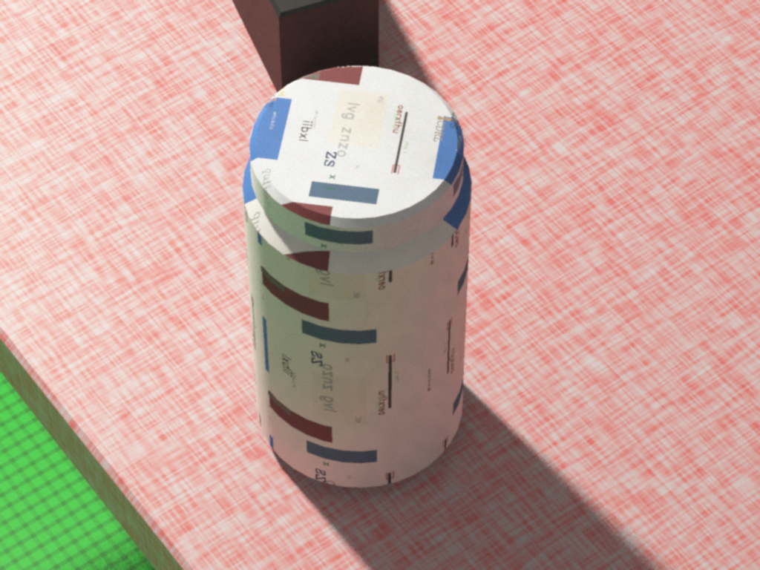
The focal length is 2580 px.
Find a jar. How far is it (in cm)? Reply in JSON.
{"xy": [358, 274], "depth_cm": 75.4}
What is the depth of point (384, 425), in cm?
81.6
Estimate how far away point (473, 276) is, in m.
0.904
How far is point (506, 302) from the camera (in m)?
0.897
